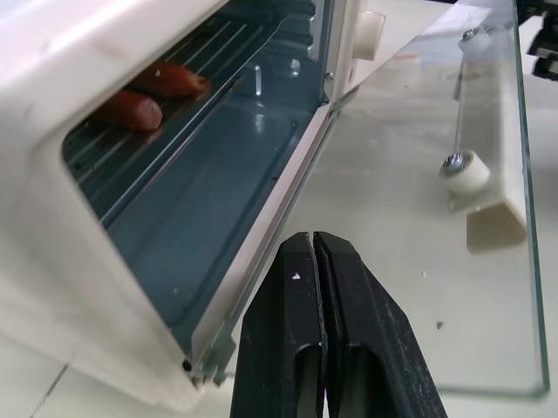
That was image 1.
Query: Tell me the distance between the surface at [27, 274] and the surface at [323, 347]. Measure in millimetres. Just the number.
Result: 59
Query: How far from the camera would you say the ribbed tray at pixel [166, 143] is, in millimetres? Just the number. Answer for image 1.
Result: 175
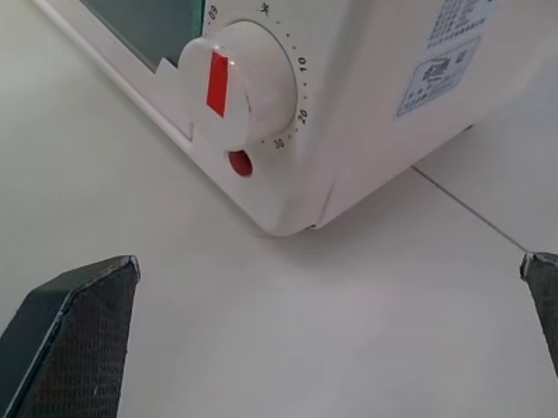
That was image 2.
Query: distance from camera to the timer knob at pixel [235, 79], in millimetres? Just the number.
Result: 171
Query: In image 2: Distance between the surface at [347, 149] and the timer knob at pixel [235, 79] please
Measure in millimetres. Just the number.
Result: 51
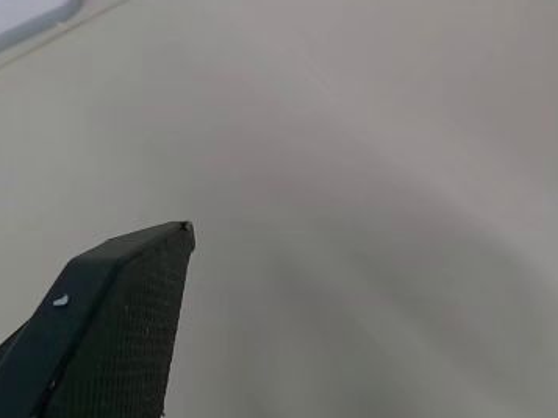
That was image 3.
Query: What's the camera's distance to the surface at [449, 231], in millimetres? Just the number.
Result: 190
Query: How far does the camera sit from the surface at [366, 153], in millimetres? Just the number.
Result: 214
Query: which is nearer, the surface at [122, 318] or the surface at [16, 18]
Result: surface at [122, 318]
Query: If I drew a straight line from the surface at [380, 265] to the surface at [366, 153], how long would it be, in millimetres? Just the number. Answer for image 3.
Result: 45
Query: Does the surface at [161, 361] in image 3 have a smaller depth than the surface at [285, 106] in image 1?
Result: yes
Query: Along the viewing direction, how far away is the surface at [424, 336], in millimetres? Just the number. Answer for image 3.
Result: 171
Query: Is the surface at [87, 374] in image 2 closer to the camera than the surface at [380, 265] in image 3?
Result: yes
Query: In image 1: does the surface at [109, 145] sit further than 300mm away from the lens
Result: no
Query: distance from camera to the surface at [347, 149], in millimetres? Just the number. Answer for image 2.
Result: 200
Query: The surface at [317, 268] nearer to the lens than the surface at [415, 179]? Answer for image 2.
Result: yes
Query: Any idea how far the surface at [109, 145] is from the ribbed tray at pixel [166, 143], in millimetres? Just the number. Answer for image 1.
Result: 29
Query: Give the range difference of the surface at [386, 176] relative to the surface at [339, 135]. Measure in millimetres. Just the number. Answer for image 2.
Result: 54
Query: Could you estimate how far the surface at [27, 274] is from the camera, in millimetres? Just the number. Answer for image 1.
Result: 67
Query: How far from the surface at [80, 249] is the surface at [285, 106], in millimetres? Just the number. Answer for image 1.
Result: 261
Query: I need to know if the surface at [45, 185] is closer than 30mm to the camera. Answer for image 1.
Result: no
